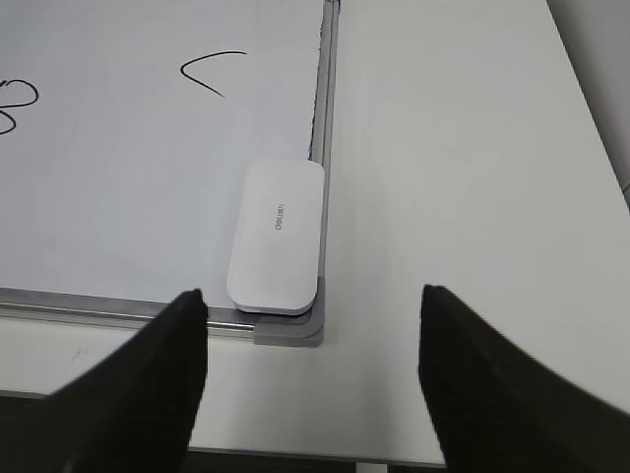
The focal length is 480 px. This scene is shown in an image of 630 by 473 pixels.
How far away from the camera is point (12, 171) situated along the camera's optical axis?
1.281 feet

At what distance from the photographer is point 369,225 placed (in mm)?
397

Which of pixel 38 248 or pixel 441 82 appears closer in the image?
pixel 38 248

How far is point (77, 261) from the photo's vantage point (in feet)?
1.14

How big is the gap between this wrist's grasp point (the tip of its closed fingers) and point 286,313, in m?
0.21

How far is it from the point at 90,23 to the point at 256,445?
44.9 centimetres

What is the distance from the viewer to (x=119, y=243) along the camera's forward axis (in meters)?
0.36

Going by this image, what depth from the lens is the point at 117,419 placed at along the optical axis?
69 mm

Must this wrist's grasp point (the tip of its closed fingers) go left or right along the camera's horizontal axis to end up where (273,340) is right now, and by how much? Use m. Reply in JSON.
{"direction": "left", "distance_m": 0.029}

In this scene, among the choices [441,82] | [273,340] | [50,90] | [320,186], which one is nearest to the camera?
[273,340]

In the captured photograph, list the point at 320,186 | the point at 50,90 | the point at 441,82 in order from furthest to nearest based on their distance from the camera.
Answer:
the point at 441,82 → the point at 50,90 → the point at 320,186

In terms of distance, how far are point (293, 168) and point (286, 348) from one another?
5.52 inches

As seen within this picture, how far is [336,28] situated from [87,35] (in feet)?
0.86

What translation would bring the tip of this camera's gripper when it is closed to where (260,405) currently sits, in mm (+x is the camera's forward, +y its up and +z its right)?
(188, -94, -35)

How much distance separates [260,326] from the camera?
0.32m

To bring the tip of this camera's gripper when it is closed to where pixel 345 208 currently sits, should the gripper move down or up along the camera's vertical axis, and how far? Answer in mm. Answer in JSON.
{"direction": "up", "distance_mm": 34}

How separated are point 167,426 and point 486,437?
0.06 meters

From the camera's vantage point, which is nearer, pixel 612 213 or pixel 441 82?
pixel 612 213

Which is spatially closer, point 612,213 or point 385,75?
point 612,213

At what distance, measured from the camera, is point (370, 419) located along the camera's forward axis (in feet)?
1.02

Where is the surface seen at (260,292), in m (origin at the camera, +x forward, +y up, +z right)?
(0.329, -0.050, -0.039)

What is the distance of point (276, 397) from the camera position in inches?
12.32

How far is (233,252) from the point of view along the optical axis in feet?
1.13

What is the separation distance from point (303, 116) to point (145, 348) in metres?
0.38

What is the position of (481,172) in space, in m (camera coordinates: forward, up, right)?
(0.439, 0.041, 0.149)

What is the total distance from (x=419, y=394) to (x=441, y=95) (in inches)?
12.04

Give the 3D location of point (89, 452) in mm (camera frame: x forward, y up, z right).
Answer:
(60, -29, -28)
